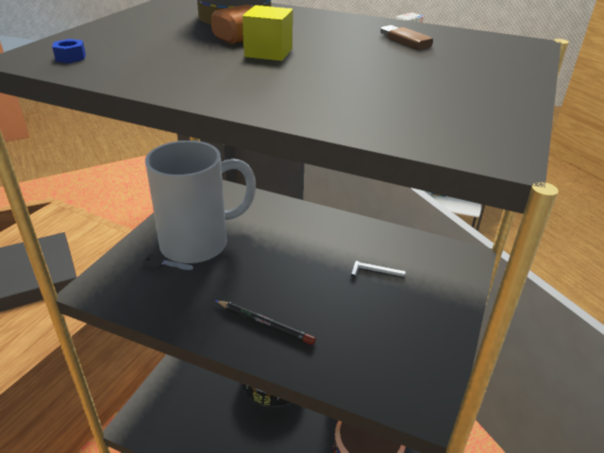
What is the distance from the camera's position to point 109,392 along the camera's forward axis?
2.889 ft

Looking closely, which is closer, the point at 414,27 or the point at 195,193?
the point at 414,27

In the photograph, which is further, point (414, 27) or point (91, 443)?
point (91, 443)

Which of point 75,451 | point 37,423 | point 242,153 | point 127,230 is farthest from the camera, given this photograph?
point 242,153

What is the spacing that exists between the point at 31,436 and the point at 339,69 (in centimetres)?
69.3

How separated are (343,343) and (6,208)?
83.4 cm

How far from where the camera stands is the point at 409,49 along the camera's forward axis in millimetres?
410

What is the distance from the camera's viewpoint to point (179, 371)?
27.48 inches

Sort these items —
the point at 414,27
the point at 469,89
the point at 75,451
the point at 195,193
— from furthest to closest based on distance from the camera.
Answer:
the point at 75,451, the point at 195,193, the point at 414,27, the point at 469,89

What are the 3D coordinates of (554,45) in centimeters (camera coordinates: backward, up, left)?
(-42.6, 14.5, -20.3)

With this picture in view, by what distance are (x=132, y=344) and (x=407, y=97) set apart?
0.724m

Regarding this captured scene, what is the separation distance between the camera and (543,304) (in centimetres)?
105.1

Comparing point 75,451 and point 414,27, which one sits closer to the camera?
point 414,27

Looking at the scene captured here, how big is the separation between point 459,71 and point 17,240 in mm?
844

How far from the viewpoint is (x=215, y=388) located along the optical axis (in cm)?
67.8

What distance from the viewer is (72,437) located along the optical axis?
832mm

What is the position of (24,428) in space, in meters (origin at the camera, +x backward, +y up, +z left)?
(-0.735, -0.281, 0.385)

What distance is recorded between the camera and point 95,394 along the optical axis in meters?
0.851

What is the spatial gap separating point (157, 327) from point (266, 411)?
0.809 feet

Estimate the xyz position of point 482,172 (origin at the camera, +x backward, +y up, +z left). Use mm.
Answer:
(-259, 26, -88)

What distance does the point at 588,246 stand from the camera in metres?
2.577

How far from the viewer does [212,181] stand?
49.9 cm

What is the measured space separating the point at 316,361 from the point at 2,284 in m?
0.596
